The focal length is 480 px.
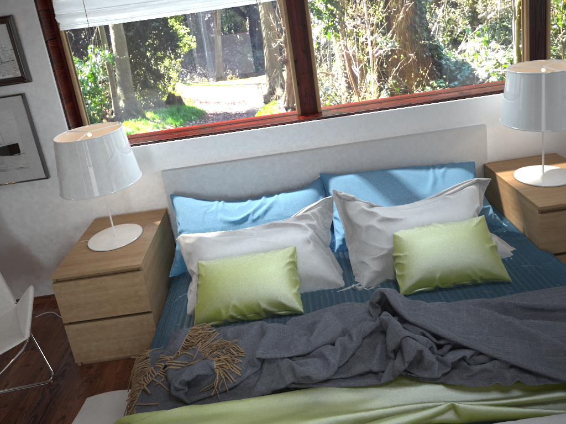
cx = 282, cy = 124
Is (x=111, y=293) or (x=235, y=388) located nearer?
(x=235, y=388)

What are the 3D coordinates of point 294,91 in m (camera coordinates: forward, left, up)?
(2.82, -0.07, 0.19)

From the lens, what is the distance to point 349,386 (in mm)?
1557

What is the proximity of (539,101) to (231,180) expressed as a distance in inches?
64.8

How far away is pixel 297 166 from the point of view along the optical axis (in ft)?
9.07

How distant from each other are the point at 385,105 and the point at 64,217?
1996mm

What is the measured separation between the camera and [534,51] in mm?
2809

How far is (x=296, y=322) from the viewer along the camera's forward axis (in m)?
1.90

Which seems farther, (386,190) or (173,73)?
(173,73)

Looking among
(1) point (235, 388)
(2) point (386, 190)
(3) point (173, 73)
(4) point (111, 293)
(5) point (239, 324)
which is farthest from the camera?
(3) point (173, 73)

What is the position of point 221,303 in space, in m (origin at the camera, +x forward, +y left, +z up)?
(2.04, 0.26, -0.76)

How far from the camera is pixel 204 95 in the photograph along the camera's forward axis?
2.82 meters

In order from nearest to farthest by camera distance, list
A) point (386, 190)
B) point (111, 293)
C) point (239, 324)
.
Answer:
point (239, 324) < point (111, 293) < point (386, 190)

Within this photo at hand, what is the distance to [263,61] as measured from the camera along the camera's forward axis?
2783 millimetres

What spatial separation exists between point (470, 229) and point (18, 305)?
7.14 feet

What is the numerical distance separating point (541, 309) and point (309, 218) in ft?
3.46

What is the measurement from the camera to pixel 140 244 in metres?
2.43

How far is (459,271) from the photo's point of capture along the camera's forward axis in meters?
2.04

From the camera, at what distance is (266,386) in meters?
1.62

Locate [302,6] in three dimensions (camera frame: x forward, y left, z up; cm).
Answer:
(270, -11, 66)

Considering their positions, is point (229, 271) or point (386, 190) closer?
point (229, 271)

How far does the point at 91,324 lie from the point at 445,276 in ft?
5.43

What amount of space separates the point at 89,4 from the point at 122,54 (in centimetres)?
32
